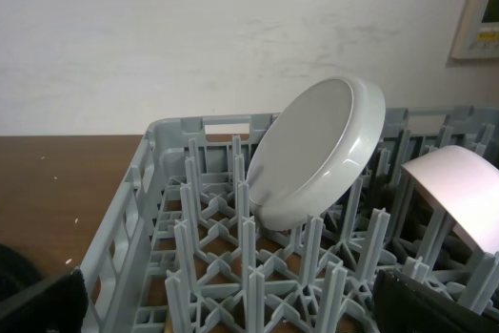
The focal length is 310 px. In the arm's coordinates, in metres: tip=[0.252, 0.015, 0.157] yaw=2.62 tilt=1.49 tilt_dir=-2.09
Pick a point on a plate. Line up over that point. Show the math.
Plate: pixel (315, 152)
Where the gripper would land: below the image
Gap right in the image ≈ 0.074 m
Gap up in the image ≈ 0.187 m
Image right, in the arm's axes = (cos(yaw), sin(yaw)) = (cos(2.62), sin(2.62)) = (-0.867, 0.498)
Image up, in the arm's axes = (-sin(yaw), cos(yaw)) = (-0.498, -0.867)
Move = gap right * image right + gap up * image up = 0.074 * (-0.867, 0.498) + 0.187 * (-0.498, -0.867) = (-0.157, -0.125) m
Target = tip + move = (0.252, 0.015) + (-0.157, -0.125) = (0.095, -0.110) m
Length of the move = sqrt((-0.157)^2 + (-0.125)^2) = 0.201 m
Lined up already (within 0.02 m)? 0.201 >= 0.02, so no
